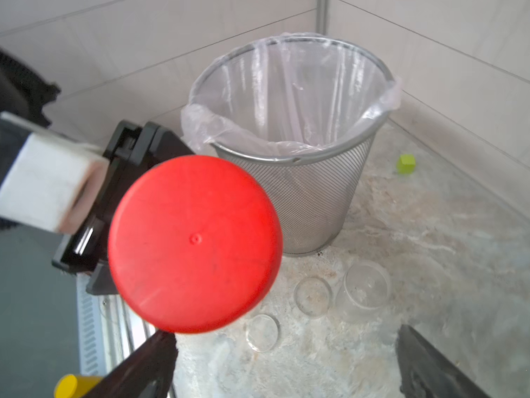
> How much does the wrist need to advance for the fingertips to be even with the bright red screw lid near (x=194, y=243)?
around 6 millimetres
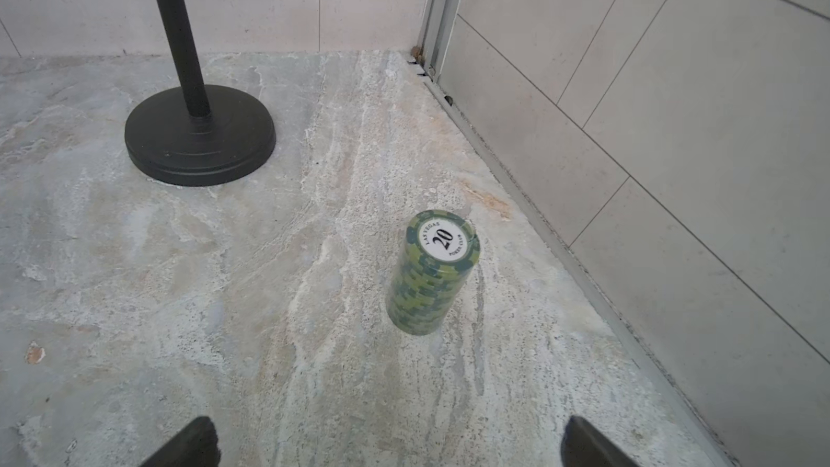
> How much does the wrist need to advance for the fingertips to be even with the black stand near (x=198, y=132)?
around 216 millimetres
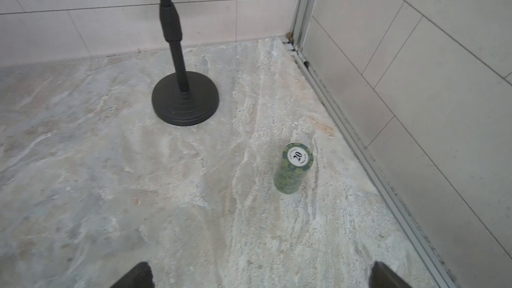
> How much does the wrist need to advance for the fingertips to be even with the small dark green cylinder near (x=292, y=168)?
around 168 millimetres
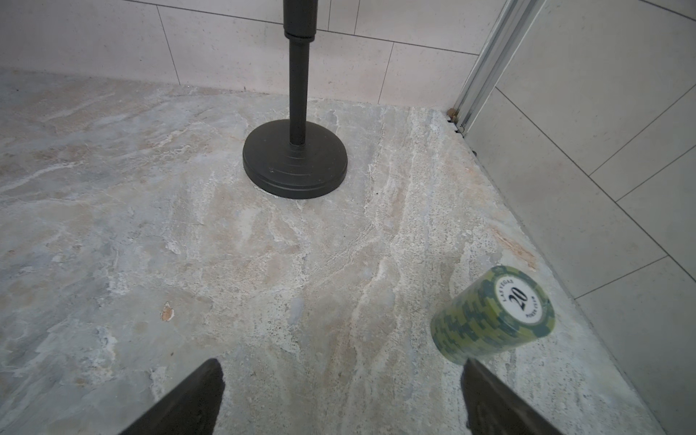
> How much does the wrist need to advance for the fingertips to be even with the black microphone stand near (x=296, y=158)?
around 194 millimetres
